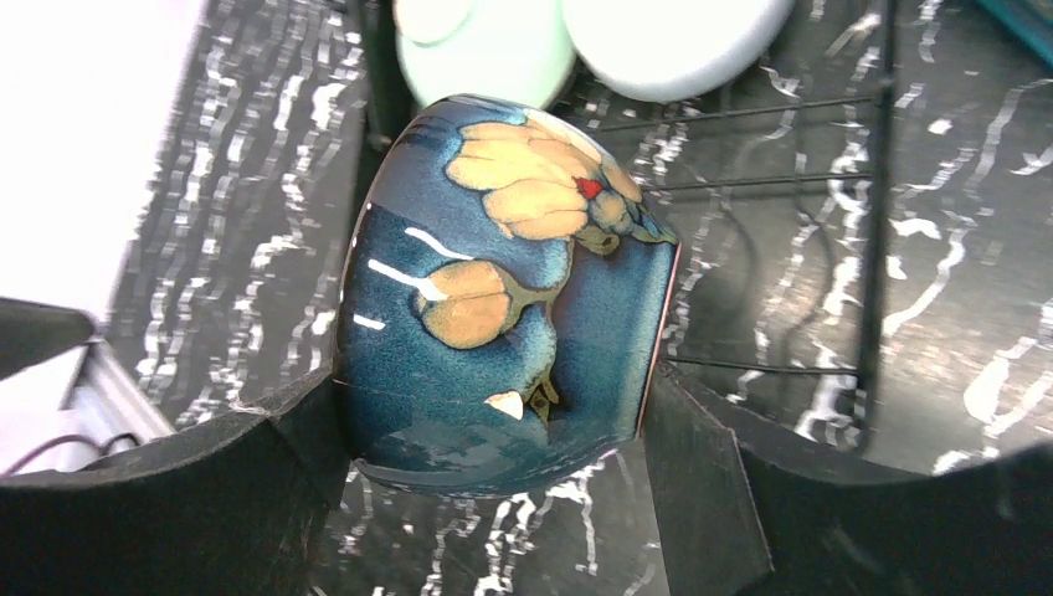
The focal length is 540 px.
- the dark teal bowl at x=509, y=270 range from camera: 11.0 cm
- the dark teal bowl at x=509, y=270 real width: 7.1 cm
